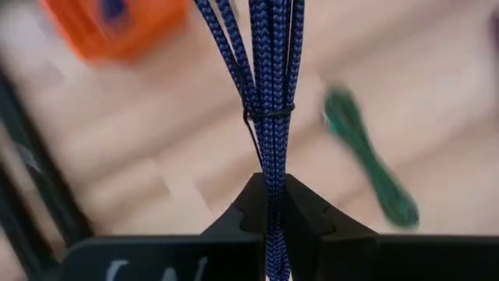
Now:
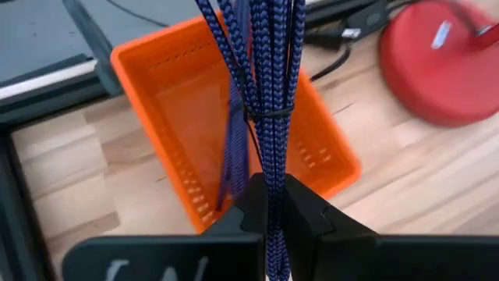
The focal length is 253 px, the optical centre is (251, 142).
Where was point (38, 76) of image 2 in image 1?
out of view
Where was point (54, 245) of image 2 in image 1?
[14, 90]
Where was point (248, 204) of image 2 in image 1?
on the gripper
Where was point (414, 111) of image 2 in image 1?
out of view
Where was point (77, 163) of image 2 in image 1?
[17, 34]
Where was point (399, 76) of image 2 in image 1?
out of view
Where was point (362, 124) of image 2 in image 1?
out of view
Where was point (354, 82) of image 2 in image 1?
out of view
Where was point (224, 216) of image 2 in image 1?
on the gripper
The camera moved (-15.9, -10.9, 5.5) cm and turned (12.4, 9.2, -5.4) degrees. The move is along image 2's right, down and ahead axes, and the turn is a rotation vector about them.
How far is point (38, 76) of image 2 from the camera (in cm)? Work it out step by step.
In image 1: out of view, so can't triangulate
Depth ≈ 21.5 cm
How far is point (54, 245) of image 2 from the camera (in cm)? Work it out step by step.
In image 1: (14, 90)
Lens distortion: small
Without the rotation = (14, 90) rotated by (-12.4, -9.2, 5.4) degrees = (-61, 114)
Parallax in y = 114 - 245 = -131 px
Pixels from centre = 114 - 142 = -28 px
Depth = (focal length × move down - pixels from centre × move ahead) / parallax = (253 × (-10.9) - (-28) × 5.5) / (-131) = (-2757.7 - (-154)) / (-131) = -2603.7 / (-131) = 19.9 cm
